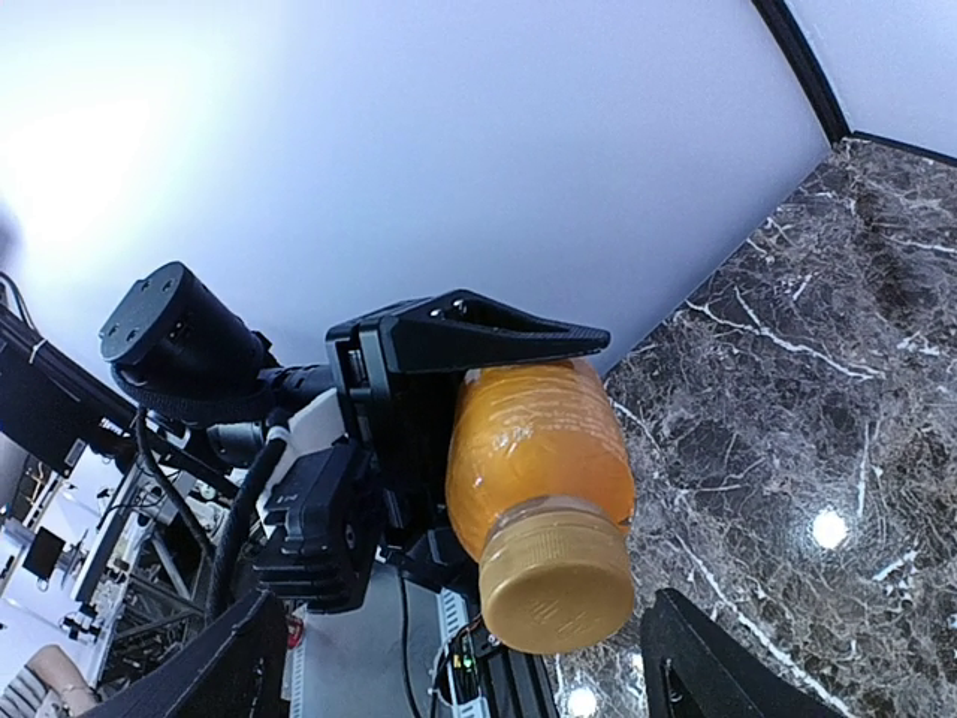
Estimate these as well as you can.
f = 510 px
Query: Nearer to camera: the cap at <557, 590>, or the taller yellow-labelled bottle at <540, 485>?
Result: the cap
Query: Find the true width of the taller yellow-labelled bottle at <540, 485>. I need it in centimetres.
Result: 5.5 centimetres
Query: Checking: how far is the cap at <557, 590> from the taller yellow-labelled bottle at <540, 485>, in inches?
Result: 1.3 inches
